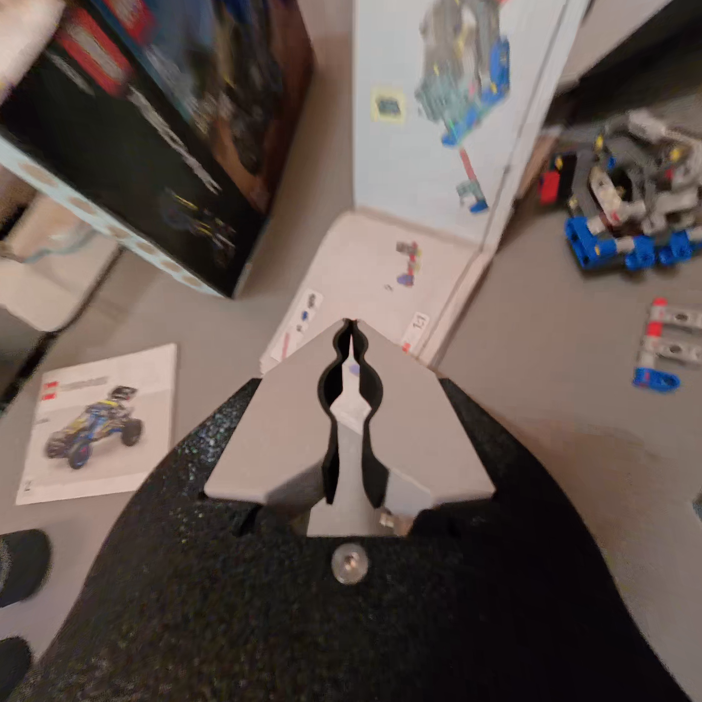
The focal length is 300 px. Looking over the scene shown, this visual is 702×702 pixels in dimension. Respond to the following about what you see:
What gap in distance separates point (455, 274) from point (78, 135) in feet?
0.615

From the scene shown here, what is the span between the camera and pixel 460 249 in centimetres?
18.7

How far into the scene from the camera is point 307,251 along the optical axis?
9.12 inches

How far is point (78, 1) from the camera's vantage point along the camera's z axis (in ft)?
0.401

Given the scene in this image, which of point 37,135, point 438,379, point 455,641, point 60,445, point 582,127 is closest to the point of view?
point 455,641

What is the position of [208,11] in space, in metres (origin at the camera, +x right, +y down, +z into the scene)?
(-0.081, -0.195, 0.176)

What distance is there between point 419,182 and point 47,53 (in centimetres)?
17.4

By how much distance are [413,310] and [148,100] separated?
17.2cm

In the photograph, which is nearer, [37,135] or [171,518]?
[171,518]

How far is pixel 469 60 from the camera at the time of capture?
140 millimetres

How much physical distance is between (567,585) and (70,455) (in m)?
0.307

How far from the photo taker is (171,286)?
0.260 metres

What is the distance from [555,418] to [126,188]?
0.244 meters

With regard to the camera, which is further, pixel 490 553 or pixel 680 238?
pixel 680 238

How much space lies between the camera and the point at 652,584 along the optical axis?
126 mm

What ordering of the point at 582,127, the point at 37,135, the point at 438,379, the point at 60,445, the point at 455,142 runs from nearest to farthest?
the point at 438,379, the point at 37,135, the point at 455,142, the point at 582,127, the point at 60,445

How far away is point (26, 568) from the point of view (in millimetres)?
199

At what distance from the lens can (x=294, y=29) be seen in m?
0.252

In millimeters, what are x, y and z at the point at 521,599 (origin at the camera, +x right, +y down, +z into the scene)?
(26, 38, 45)

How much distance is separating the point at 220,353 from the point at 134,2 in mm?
181

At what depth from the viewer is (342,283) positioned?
19.6 centimetres

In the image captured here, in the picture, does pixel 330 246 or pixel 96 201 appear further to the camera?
pixel 330 246

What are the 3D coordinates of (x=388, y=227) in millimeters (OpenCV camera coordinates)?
(25, -83, 202)
